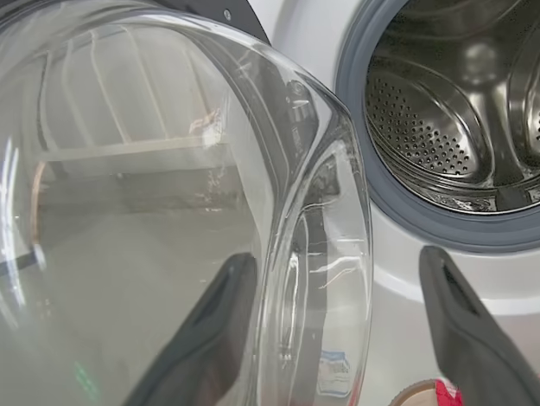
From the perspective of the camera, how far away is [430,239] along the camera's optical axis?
0.455 meters

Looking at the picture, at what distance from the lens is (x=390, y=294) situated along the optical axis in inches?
19.10

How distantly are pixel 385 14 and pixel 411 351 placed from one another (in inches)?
15.72

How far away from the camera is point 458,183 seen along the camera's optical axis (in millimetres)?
710

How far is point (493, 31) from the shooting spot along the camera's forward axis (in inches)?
22.70

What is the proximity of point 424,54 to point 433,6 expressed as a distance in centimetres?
8.1

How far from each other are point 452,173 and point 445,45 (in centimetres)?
22.6

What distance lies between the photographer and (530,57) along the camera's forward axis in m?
0.575

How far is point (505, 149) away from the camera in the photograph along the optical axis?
0.660 m

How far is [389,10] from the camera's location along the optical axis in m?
0.358

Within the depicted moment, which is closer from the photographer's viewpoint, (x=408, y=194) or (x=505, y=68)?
(x=408, y=194)

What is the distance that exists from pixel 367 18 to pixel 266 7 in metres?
0.093

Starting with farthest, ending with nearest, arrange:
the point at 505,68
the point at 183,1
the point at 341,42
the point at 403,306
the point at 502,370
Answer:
the point at 505,68
the point at 403,306
the point at 341,42
the point at 183,1
the point at 502,370

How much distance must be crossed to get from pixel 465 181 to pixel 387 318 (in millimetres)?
340

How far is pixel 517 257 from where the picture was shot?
427mm

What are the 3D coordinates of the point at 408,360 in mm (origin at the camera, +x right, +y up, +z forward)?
(178, -205, 528)

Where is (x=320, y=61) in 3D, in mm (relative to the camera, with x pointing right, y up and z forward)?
(50, 138, 407)

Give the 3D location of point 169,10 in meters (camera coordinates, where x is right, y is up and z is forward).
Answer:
(-0.049, 0.095, 0.215)

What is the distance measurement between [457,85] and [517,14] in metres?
0.139

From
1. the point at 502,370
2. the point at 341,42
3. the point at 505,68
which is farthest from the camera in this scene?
the point at 505,68

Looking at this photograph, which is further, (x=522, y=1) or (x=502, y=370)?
(x=522, y=1)

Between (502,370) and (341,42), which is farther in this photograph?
(341,42)

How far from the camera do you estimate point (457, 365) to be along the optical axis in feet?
0.236
